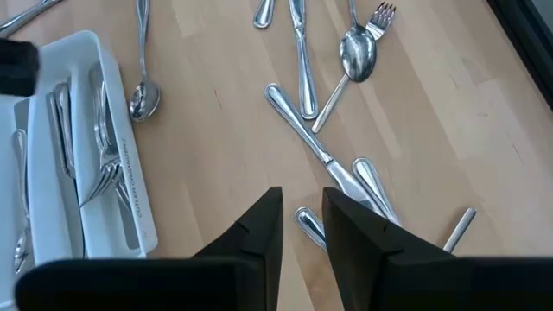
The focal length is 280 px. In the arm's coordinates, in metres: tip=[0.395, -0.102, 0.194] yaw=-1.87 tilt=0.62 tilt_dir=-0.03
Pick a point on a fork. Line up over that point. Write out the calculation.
Fork: pixel (378, 22)
Where the gripper would land: (319, 216)
Offset right in the image ≈ 0.074 m
Offset up in the image ≈ 0.213 m
Image right, in the arm's axes = (cos(yaw), sin(yaw)) = (cos(-1.87), sin(-1.87)) = (-0.295, -0.956)
Image up, in the arm's axes = (-sin(yaw), cos(yaw)) = (0.956, -0.295)
Move = offset right · image right + offset up · image up = 0.074 · (-0.295, -0.956) + 0.213 · (0.956, -0.295) = (0.182, -0.134) m
Goal = tip + move = (0.395, -0.102) + (0.182, -0.134) = (0.577, -0.236) m
Length of the move = √(0.182² + (-0.134)²) = 0.226 m
Lined up before moving (within 0.02 m)? 0.226 ≥ 0.02, so no
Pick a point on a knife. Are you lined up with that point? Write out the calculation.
Knife: pixel (308, 94)
Where the gripper would land: (319, 216)
Offset right in the image ≈ -0.008 m
Offset up in the image ≈ 0.134 m
Image right, in the arm's axes = (cos(yaw), sin(yaw)) = (cos(-1.87), sin(-1.87)) = (-0.295, -0.956)
Image up, in the arm's axes = (-sin(yaw), cos(yaw)) = (0.956, -0.295)
Move = offset right · image right + offset up · image up = -0.008 · (-0.295, -0.956) + 0.134 · (0.956, -0.295) = (0.130, -0.032) m
Goal = tip + move = (0.395, -0.102) + (0.130, -0.032) = (0.525, -0.134) m
Length of the move = √(0.130² + (-0.032)²) = 0.134 m
Lined up (within 0.02 m)? 0.134 ≥ 0.02, so no
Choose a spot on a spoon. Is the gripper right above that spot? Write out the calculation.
Spoon: pixel (144, 100)
Where the gripper would land: (319, 216)
Offset right in the image ≈ -0.200 m
Offset up in the image ≈ 0.134 m
Image right, in the arm's axes = (cos(yaw), sin(yaw)) = (cos(-1.87), sin(-1.87)) = (-0.295, -0.956)
Image up, in the arm's axes = (-sin(yaw), cos(yaw)) = (0.956, -0.295)
Move = offset right · image right + offset up · image up = -0.200 · (-0.295, -0.956) + 0.134 · (0.956, -0.295) = (0.187, 0.152) m
Goal = tip + move = (0.395, -0.102) + (0.187, 0.152) = (0.582, 0.050) m
Length of the move = √(0.187² + 0.152²) = 0.241 m
Lined up (within 0.02 m)? 0.241 ≥ 0.02, so no
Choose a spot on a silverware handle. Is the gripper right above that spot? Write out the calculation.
Silverware handle: pixel (275, 95)
Where the gripper would land: (319, 216)
Offset right in the image ≈ -0.045 m
Offset up in the image ≈ 0.135 m
Image right, in the arm's axes = (cos(yaw), sin(yaw)) = (cos(-1.87), sin(-1.87)) = (-0.295, -0.956)
Image up, in the arm's axes = (-sin(yaw), cos(yaw)) = (0.956, -0.295)
Move = offset right · image right + offset up · image up = -0.045 · (-0.295, -0.956) + 0.135 · (0.956, -0.295) = (0.142, 0.003) m
Goal = tip + move = (0.395, -0.102) + (0.142, 0.003) = (0.537, -0.099) m
Length of the move = √(0.142² + 0.003²) = 0.142 m
Lined up (within 0.02 m)? 0.142 ≥ 0.02, so no
